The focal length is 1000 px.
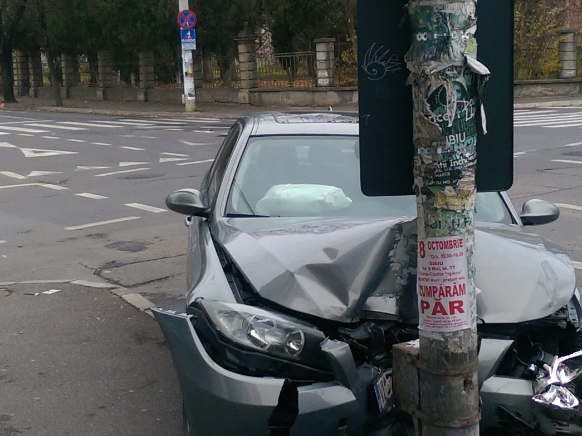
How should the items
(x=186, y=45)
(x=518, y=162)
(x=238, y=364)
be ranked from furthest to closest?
1. (x=186, y=45)
2. (x=518, y=162)
3. (x=238, y=364)

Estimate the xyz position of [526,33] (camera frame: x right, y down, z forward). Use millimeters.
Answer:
(9168, -7207, 38824)

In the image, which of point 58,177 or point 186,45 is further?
point 186,45

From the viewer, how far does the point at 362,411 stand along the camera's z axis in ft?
13.3

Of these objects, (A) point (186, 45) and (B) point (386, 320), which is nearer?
(B) point (386, 320)

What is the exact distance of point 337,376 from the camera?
411 centimetres

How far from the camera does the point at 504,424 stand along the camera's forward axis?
402 cm

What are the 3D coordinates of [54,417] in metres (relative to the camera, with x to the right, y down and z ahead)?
(-1.33, 1.12, 5.60)

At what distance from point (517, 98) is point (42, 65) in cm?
3611

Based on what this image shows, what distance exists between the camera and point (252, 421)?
4.05 meters

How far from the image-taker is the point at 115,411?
5665 millimetres

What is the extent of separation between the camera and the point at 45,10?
167 feet

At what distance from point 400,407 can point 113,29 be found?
44.4 meters

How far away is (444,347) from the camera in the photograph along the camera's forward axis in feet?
12.0

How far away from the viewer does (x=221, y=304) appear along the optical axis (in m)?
4.40

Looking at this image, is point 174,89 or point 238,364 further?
point 174,89

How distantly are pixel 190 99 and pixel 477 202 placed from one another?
32.9m

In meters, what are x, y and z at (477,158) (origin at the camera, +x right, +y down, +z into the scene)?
(0.70, -0.22, 3.77)

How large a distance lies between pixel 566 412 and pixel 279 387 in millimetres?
1153

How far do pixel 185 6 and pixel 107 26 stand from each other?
11.4 m

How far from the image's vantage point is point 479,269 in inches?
175

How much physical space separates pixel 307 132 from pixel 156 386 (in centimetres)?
187

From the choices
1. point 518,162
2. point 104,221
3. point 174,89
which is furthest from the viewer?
point 174,89
